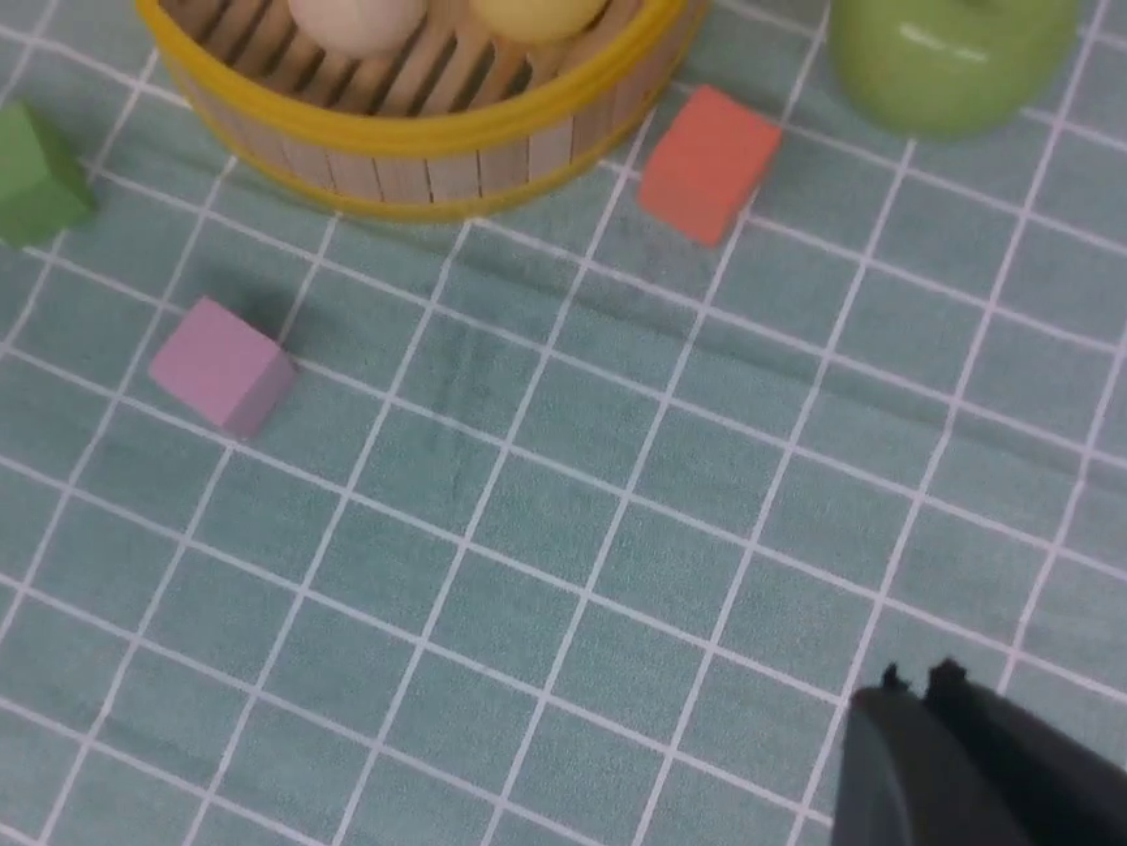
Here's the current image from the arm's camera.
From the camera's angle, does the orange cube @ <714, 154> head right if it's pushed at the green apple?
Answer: yes
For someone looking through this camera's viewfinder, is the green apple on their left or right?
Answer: right
